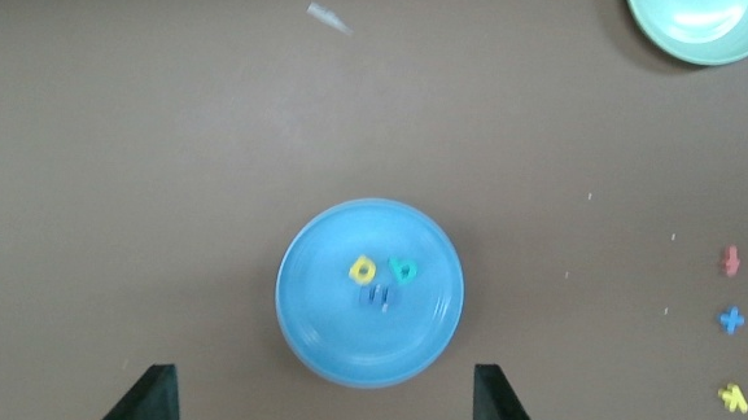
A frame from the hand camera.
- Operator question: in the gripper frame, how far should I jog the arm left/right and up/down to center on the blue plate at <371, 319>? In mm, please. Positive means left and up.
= -23, -116
